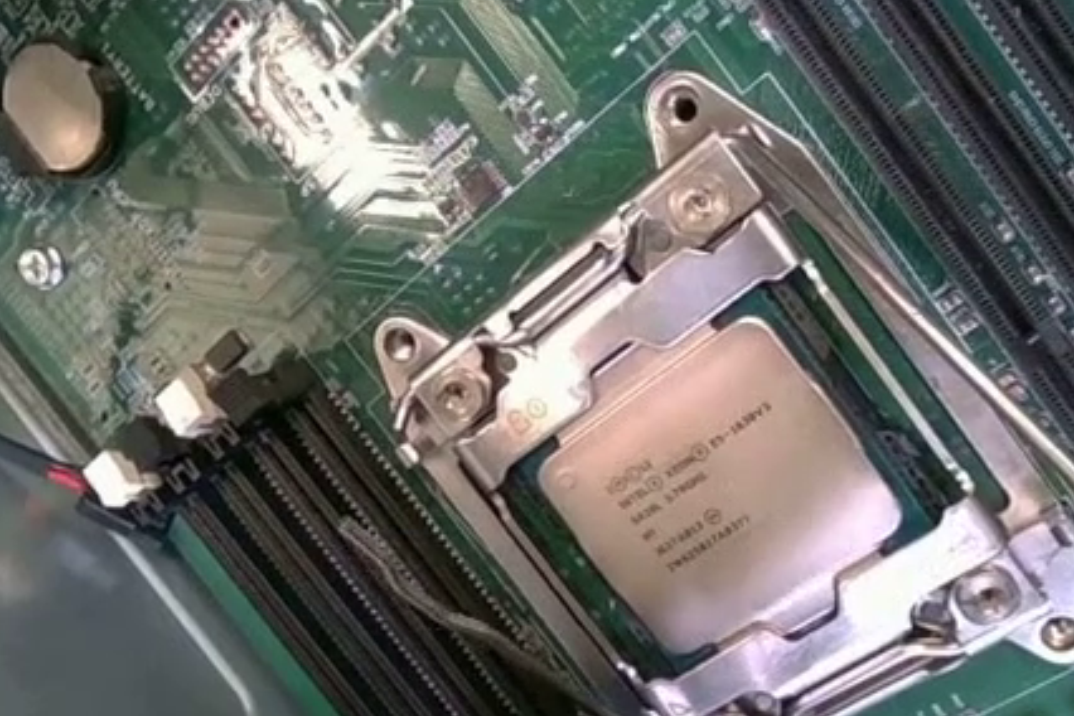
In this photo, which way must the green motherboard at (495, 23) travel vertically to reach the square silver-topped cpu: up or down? down
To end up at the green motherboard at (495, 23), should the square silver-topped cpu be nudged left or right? left
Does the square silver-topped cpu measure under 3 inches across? yes
